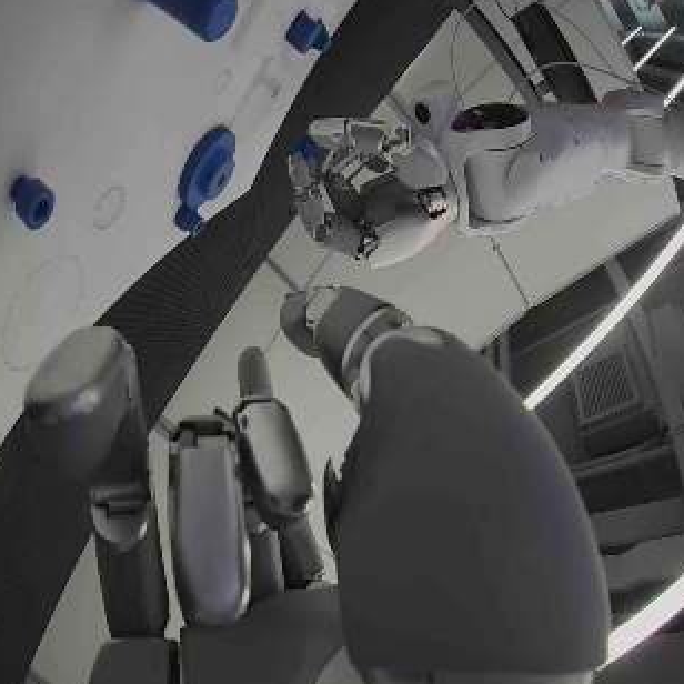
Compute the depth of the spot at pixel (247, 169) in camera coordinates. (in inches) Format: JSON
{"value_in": 13.8}
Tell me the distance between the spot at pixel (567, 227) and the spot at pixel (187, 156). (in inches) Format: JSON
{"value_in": 74.6}
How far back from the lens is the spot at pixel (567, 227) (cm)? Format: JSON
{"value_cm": 141.1}
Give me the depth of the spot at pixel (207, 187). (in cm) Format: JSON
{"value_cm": 22.3}
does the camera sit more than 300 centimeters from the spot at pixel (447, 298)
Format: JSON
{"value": false}
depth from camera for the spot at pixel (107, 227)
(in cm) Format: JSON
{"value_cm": 15.0}
